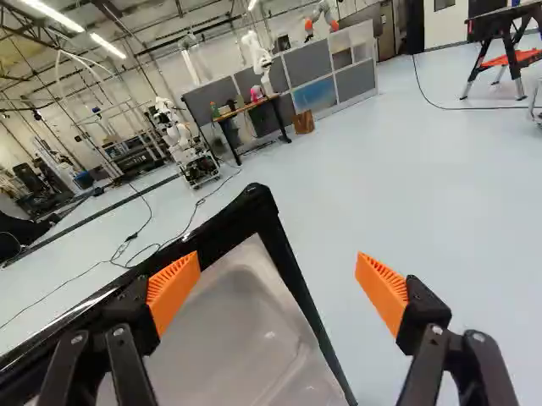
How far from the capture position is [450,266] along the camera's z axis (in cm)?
89.9

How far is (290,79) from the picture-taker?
3363 mm

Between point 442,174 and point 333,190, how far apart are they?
0.772 meters

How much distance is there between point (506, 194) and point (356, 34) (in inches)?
144.85

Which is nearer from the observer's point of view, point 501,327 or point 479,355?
point 479,355

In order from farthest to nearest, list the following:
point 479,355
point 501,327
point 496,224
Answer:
1. point 496,224
2. point 501,327
3. point 479,355

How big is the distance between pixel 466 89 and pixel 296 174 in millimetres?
2249

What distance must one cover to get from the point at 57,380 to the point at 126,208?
4099 millimetres

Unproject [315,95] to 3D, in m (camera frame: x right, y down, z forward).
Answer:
(0.645, -2.092, 3.599)

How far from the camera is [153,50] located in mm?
5784

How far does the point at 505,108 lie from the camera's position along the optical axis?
1.916 m

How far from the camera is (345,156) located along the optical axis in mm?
2213

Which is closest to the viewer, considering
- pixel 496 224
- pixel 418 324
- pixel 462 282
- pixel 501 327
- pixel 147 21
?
pixel 418 324

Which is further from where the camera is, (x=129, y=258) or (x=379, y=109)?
(x=379, y=109)

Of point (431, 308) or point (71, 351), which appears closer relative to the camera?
point (71, 351)

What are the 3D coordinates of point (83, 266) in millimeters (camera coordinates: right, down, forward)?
(-2096, 587, 2119)

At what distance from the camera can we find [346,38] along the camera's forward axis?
3350 millimetres

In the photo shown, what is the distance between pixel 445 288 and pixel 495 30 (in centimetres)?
268.7

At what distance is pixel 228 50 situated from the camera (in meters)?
5.812

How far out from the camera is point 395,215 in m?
1.267

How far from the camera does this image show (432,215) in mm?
1172

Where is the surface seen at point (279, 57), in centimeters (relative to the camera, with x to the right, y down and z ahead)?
(-0.5, -246.1, 317.8)

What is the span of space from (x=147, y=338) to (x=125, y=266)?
222.8cm
